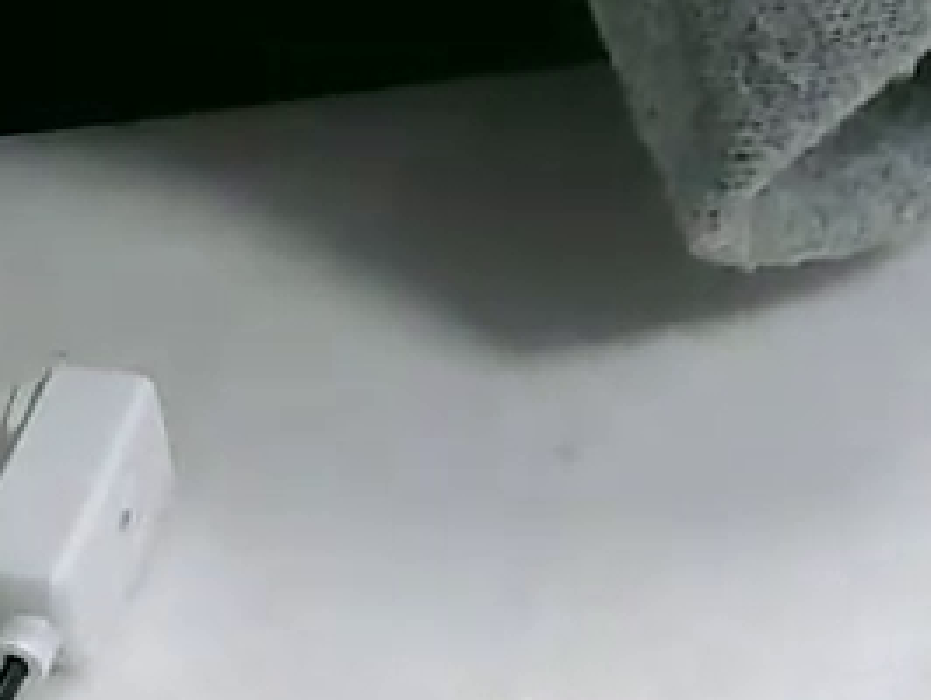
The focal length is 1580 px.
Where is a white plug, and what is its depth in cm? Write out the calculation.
Position in the image: (82, 498)
Edges: (18, 653), (129, 377)
Size in pixels = √((129 - 18)² + (653 - 377)²) = 297 px
Real size ≈ 4.9 cm
Distance from the camera = focal length · real size / size in pixels = 1580 · 4.9 / 297 = 26.1 cm
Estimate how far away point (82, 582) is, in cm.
24.8
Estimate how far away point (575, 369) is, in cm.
29.4
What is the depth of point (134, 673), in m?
0.26
